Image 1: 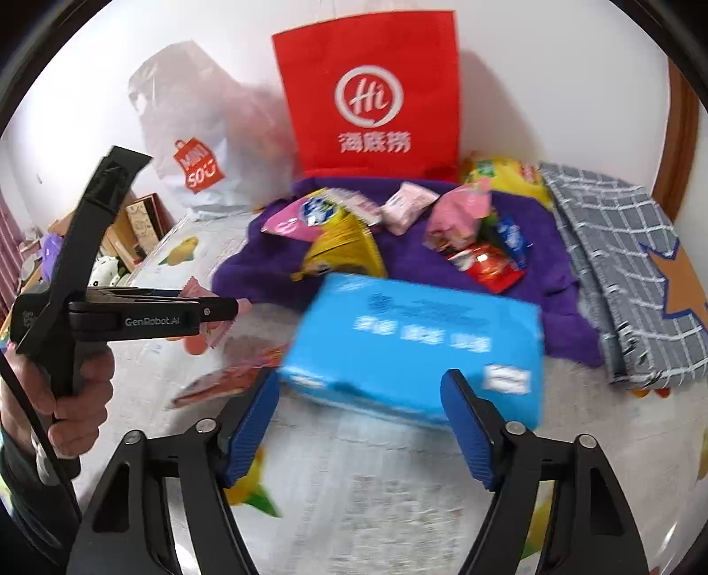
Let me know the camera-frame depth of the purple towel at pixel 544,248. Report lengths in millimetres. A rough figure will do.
238 mm
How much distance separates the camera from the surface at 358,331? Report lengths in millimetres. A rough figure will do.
159 mm
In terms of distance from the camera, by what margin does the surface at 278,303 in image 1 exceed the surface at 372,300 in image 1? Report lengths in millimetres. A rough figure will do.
87 mm
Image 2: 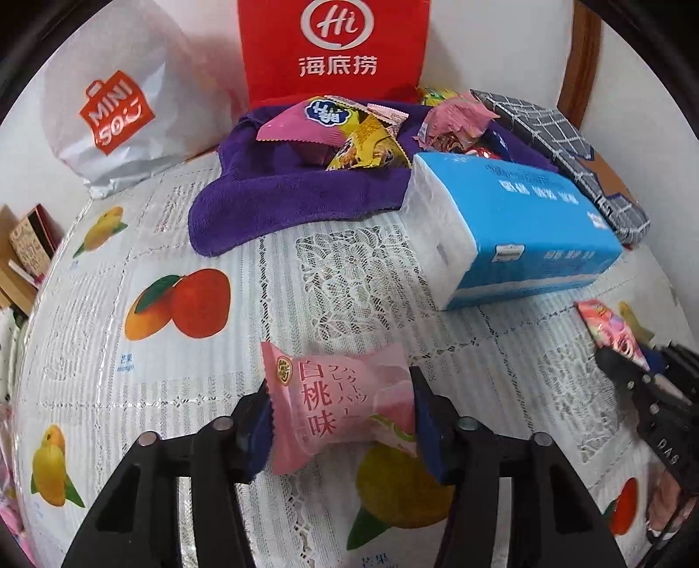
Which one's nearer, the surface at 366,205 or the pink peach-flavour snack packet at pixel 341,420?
The pink peach-flavour snack packet at pixel 341,420
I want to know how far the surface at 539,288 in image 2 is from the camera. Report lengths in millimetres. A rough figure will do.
142 mm
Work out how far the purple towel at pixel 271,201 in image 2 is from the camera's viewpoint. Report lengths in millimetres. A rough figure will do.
161 mm
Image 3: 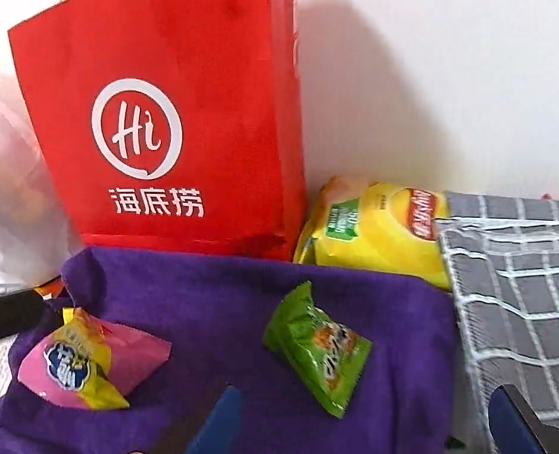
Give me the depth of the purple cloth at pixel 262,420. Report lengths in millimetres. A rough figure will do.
228 mm
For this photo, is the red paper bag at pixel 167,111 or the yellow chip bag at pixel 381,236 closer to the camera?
The red paper bag
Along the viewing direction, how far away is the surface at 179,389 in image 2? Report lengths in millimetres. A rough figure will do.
116 mm
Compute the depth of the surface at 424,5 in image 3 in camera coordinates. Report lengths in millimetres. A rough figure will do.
264 mm
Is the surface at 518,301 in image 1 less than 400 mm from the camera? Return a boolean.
True
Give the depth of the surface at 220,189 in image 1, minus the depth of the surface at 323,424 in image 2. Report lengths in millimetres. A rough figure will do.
272 mm
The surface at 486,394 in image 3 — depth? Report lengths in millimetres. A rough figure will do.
174 mm
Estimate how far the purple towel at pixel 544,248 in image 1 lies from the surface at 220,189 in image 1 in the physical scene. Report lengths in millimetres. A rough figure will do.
449 mm
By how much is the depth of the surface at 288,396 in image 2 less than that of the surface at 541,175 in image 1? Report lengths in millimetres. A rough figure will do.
186 mm
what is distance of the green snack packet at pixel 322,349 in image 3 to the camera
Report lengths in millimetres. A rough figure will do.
230 mm
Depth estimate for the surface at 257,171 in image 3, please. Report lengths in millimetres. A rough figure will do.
254 mm
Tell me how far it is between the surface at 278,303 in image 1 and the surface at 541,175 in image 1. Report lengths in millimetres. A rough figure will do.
369 mm
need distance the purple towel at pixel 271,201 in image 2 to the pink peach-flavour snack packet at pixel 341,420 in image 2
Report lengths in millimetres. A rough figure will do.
136 mm
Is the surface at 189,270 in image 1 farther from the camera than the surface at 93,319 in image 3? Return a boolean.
True
